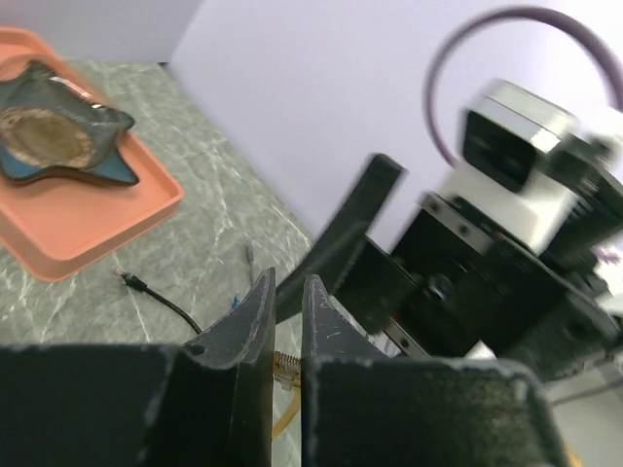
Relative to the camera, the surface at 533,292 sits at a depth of 177 millimetres.
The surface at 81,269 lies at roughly 436 millimetres from the camera.
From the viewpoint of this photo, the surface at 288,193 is 853 millimetres away.
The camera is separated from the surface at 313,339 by 83 millimetres.
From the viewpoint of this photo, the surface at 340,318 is 96 millimetres away.
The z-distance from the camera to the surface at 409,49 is 664 millimetres.
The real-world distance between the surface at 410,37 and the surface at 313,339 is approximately 703 millimetres.
